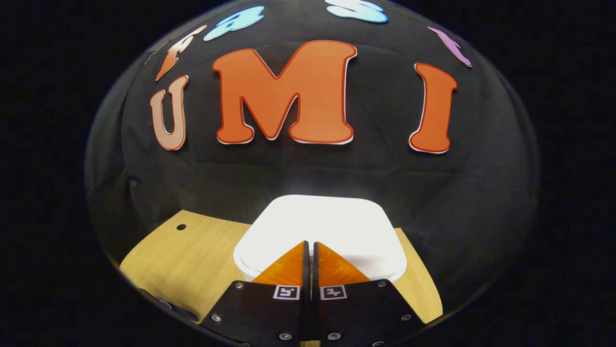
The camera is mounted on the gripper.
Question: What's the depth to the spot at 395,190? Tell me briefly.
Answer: Somewhere near 40.7 cm.

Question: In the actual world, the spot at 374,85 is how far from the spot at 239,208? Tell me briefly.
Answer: ~59.8 cm

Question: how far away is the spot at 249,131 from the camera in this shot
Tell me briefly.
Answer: Roughly 33.1 cm from the viewpoint.

